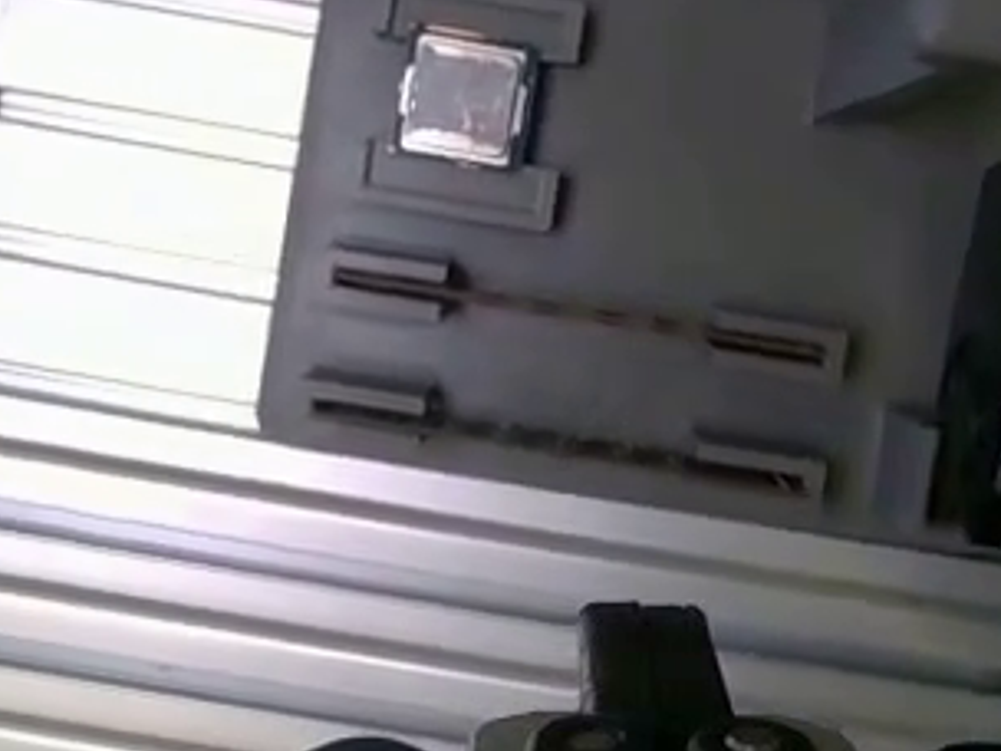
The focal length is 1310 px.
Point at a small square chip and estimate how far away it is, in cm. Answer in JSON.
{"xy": [465, 90], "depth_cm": 35.9}
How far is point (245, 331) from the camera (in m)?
0.378
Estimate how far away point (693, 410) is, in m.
0.371
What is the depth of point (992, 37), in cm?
23.6
